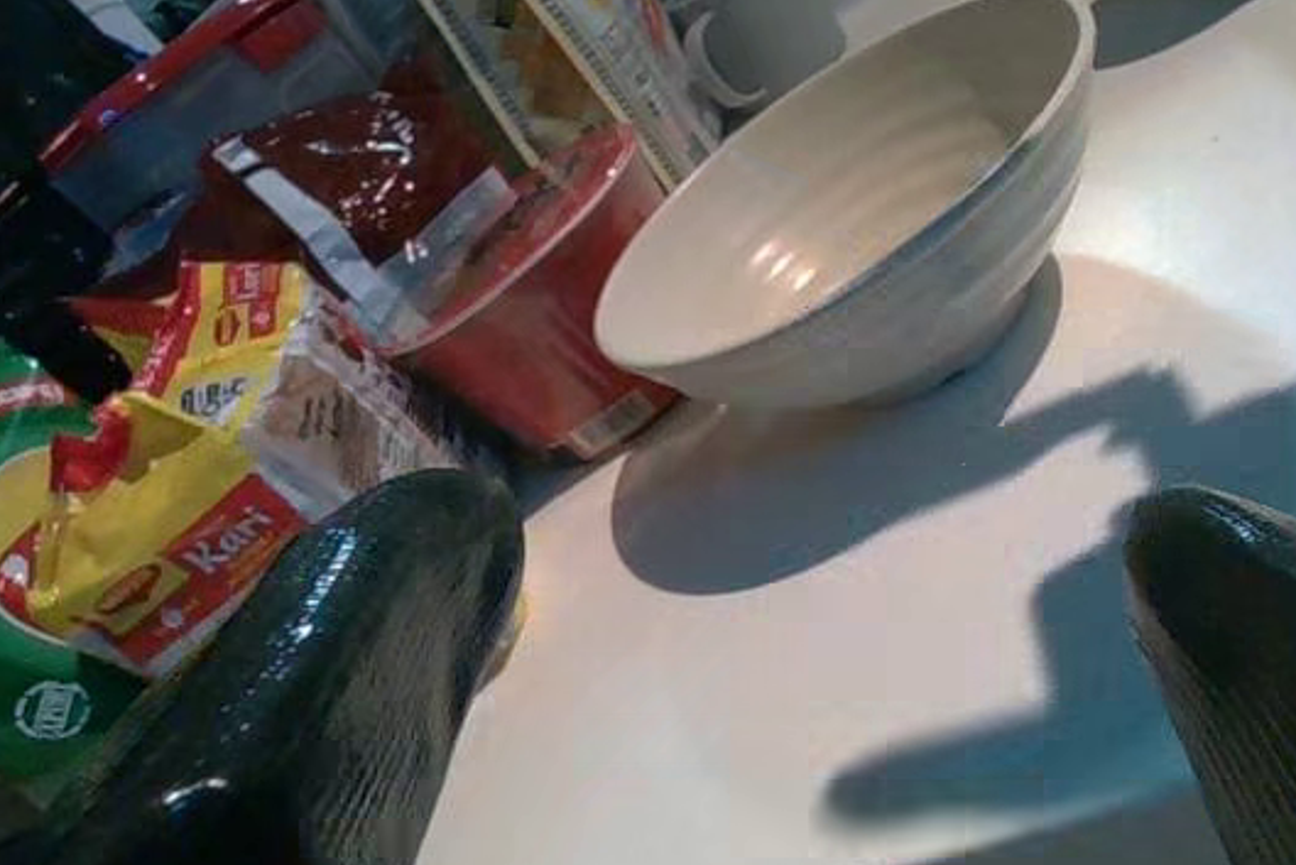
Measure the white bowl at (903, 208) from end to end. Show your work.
Physical size ≈ 12.8 cm
Edge pixels: (676, 385), (1090, 63)
Size in the image = √((1090 − 676)² + (385 − 63)²) = 524 px
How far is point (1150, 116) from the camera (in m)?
0.335
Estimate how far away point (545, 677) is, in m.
0.316
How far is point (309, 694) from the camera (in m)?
0.064
